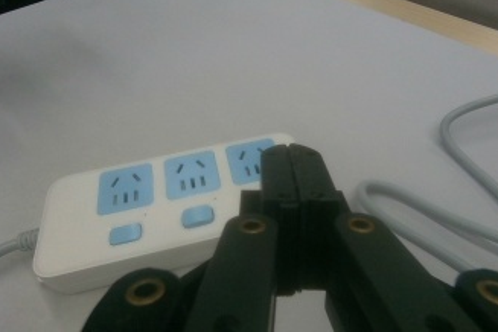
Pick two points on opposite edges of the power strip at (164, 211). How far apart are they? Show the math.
Actual span ≈ 7.2 cm
Opposite edges: (152, 159), (178, 267)
Apparent span = √((178 - 152)² + (267 - 159)²) = 111 px
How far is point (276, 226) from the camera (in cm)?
7.2
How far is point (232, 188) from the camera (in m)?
0.20
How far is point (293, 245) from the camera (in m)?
0.08
